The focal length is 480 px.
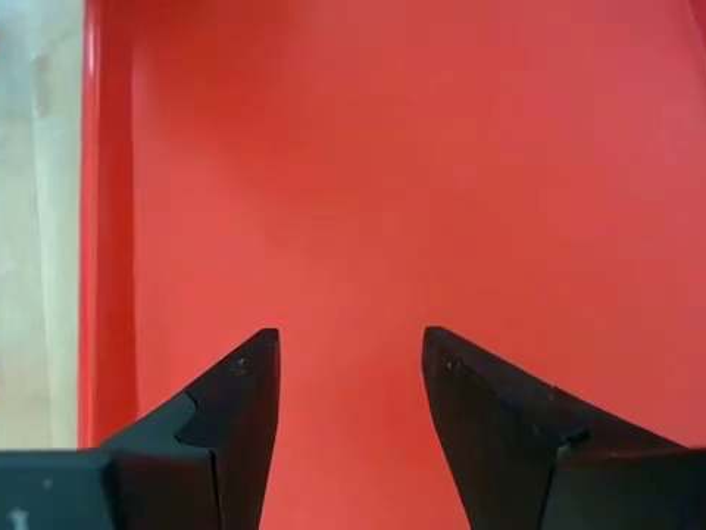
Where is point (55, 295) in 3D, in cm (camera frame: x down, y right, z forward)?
(1.8, -18.2, 27.5)

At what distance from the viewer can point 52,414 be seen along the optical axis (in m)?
0.256

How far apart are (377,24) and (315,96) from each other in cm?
5.5

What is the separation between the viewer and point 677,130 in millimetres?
231

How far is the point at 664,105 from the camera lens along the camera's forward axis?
0.771 feet

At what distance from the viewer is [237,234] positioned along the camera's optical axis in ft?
0.831

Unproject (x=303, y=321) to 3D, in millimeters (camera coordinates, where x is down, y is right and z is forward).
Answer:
(28, -25, 235)

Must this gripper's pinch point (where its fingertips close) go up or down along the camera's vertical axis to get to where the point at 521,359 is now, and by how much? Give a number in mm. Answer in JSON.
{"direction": "down", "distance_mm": 22}

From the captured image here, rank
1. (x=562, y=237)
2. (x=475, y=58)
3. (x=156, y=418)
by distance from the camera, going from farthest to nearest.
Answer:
(x=475, y=58), (x=562, y=237), (x=156, y=418)

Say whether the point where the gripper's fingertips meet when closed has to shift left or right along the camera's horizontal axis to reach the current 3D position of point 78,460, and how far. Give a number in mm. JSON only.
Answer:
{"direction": "left", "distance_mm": 22}

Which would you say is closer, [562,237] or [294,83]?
[562,237]

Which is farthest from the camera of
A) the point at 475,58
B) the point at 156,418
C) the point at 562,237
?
the point at 475,58

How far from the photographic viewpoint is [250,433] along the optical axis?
0.073m

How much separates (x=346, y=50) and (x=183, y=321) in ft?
0.579

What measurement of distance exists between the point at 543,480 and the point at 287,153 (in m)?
0.224

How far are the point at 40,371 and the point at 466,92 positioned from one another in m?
0.287

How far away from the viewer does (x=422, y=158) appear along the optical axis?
24.7 cm

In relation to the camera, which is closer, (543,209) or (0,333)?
(543,209)

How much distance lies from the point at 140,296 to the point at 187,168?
78 millimetres

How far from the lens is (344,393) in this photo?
224mm

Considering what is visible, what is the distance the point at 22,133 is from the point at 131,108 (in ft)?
0.306

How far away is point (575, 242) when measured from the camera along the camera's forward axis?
22.5 cm

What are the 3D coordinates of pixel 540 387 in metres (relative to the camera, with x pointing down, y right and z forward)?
(0.019, 0.029, 0.075)

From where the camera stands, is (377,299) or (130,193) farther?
(130,193)

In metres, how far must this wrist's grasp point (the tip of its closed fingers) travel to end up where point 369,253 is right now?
0.132

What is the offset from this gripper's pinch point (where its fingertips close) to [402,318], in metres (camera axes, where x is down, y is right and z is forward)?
(0.005, 0.021, 0.118)

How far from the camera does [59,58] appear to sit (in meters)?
0.322
